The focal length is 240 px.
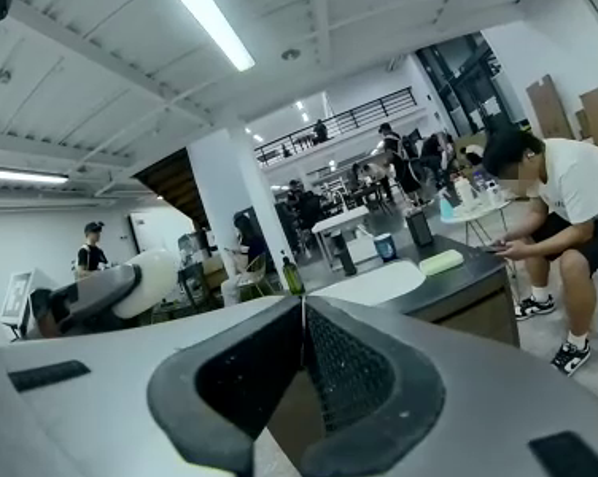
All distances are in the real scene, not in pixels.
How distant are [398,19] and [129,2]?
3101 mm

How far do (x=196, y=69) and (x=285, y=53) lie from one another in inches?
41.48

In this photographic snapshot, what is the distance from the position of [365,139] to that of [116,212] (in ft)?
17.681

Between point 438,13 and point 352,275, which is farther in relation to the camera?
point 438,13

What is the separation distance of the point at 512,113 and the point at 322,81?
464.8 cm

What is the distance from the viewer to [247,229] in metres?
3.010

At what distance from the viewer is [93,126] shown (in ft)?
7.403

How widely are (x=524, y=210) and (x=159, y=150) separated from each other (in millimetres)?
5325

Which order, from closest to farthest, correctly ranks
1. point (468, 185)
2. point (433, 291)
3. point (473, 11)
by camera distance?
1. point (433, 291)
2. point (468, 185)
3. point (473, 11)

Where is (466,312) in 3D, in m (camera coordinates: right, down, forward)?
(0.428, 0.212, 0.560)

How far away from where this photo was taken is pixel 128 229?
456.2 centimetres

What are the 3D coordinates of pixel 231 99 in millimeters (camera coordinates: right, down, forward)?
(-1011, -1978, 3014)

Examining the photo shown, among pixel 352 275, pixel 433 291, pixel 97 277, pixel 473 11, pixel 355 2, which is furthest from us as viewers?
pixel 473 11

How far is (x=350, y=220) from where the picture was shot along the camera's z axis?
288.9 cm

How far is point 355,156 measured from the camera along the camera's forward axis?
177.42 inches

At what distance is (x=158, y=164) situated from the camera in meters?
3.931

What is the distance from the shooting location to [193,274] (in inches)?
136.24

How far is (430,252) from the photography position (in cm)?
83.9

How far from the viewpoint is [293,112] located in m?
4.620

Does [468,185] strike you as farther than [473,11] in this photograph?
No

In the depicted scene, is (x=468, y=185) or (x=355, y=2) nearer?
(x=468, y=185)

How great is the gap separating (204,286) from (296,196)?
7.785 ft

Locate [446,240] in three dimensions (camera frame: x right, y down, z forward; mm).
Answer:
(566, 31, 856)
